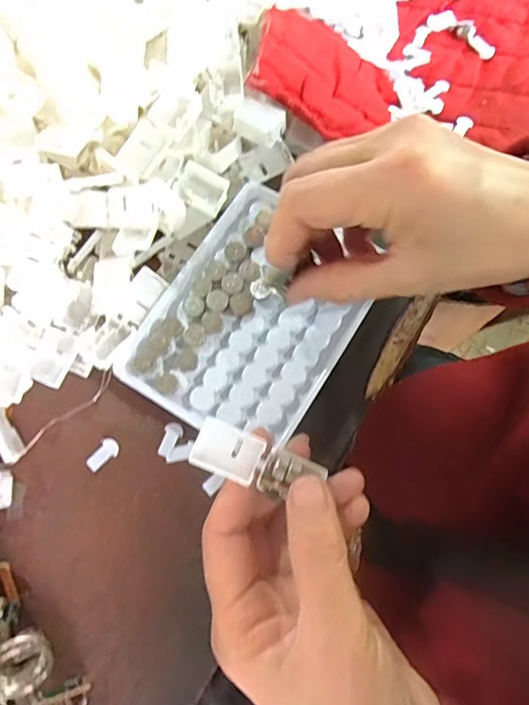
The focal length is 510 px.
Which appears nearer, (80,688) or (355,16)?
(80,688)

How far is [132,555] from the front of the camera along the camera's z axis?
25.1 centimetres

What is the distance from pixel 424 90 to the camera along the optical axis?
0.31 metres

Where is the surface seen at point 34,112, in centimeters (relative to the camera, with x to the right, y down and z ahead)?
(-11.5, -12.0, 25.6)

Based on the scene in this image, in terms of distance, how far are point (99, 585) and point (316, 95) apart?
0.28 meters

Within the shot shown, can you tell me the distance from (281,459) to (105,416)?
107mm

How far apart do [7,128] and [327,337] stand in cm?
19.2

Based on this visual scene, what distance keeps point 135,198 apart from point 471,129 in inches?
7.96

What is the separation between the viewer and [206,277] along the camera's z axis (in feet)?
0.88

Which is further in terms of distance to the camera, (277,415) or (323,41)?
(323,41)

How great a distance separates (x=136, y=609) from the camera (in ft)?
0.80

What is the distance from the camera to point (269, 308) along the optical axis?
0.27 m

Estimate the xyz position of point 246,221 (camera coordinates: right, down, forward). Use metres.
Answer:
(-0.010, -0.072, 0.282)

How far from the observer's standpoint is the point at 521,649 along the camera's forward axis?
284 mm

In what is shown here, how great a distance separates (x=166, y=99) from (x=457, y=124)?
0.563ft

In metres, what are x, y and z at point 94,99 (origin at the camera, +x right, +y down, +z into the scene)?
(-0.088, -0.131, 0.265)

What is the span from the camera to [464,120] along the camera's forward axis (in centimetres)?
30.8

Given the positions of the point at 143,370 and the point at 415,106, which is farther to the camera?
the point at 415,106

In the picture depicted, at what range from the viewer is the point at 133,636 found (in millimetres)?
240

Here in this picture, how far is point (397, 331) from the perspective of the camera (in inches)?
10.92

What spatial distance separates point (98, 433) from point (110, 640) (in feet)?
0.32

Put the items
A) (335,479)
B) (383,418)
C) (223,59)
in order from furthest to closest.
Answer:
(383,418) → (223,59) → (335,479)

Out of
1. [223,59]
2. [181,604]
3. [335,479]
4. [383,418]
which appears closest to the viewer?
[335,479]
